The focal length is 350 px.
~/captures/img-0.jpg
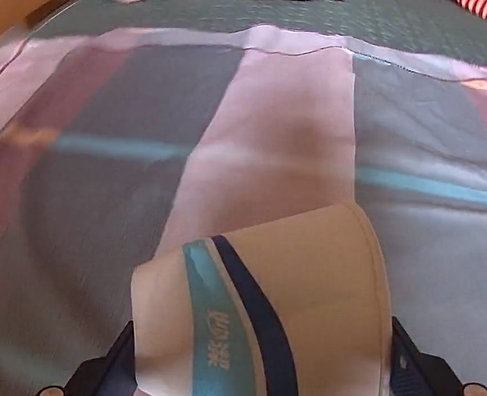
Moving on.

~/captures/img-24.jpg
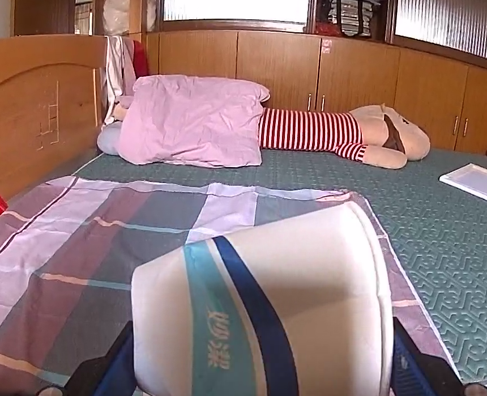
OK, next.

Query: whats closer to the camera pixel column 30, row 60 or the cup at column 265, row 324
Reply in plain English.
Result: Weighing pixel column 30, row 60 against the cup at column 265, row 324 for camera distance, the nearer is the cup at column 265, row 324.
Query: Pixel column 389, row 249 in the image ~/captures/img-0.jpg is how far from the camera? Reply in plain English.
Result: The z-distance from the camera to pixel column 389, row 249 in the image ~/captures/img-0.jpg is 21.8 cm.
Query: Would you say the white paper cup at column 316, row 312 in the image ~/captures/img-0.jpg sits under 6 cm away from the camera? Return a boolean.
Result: false
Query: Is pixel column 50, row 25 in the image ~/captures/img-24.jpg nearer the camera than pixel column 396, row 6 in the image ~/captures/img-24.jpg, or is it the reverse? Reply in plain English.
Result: Of pixel column 50, row 25 in the image ~/captures/img-24.jpg and pixel column 396, row 6 in the image ~/captures/img-24.jpg, the one in front from the camera's view is pixel column 396, row 6 in the image ~/captures/img-24.jpg.
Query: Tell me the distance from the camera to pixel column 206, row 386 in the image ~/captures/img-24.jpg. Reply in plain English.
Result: Pixel column 206, row 386 in the image ~/captures/img-24.jpg has a depth from the camera of 9.2 cm.
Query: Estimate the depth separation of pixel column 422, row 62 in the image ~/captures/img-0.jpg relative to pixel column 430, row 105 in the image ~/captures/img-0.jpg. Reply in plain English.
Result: The extra depth of pixel column 422, row 62 in the image ~/captures/img-0.jpg over pixel column 430, row 105 in the image ~/captures/img-0.jpg is 6.5 cm.
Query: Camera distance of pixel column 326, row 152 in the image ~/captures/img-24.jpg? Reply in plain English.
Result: Relative to the camera, pixel column 326, row 152 in the image ~/captures/img-24.jpg sits at a depth of 131.0 cm.
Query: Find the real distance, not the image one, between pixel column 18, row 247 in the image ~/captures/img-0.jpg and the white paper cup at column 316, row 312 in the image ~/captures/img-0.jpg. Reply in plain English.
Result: The vector from pixel column 18, row 247 in the image ~/captures/img-0.jpg to the white paper cup at column 316, row 312 in the image ~/captures/img-0.jpg has a length of 24.1 cm.
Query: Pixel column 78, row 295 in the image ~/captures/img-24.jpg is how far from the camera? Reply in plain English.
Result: As far as I can tell, pixel column 78, row 295 in the image ~/captures/img-24.jpg is 52.1 cm from the camera.
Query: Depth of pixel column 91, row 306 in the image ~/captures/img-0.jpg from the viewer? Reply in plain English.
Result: From where the picture was taken, pixel column 91, row 306 in the image ~/captures/img-0.jpg is about 20.2 cm away.
